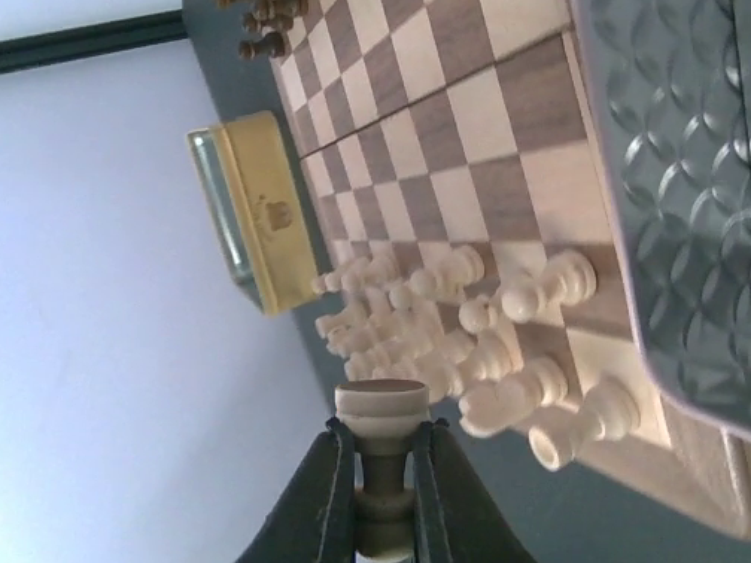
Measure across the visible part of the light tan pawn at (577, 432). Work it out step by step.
Real size ~ 3.4 cm
Endpoints: (538, 459), (630, 396)
Size in pixels = sqrt((630 - 538)**2 + (459 - 396)**2) = 112 px
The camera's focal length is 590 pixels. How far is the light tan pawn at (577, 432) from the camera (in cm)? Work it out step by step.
Depth = focal length * real size / size in pixels = 590 * 3.4 / 112 = 17.9 cm
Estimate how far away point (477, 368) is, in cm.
23.0
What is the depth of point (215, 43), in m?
0.656
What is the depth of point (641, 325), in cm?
12.8
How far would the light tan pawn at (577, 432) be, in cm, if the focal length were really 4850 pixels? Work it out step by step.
Depth = focal length * real size / size in pixels = 4850 * 3.4 / 112 = 147.2 cm
